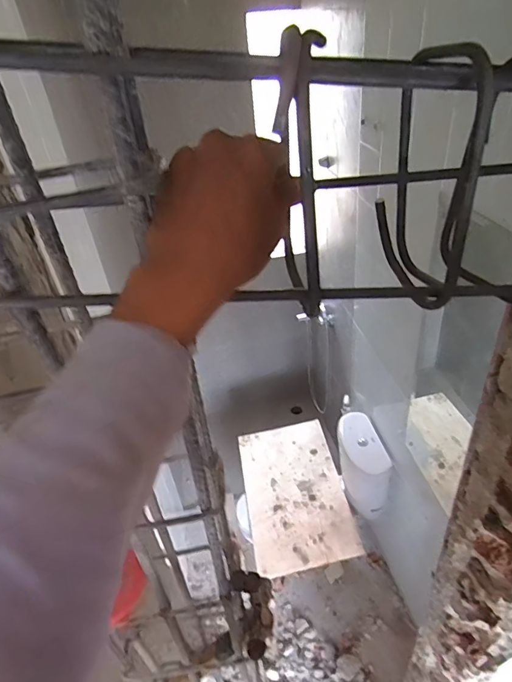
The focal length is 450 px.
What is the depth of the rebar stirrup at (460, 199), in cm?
29.6
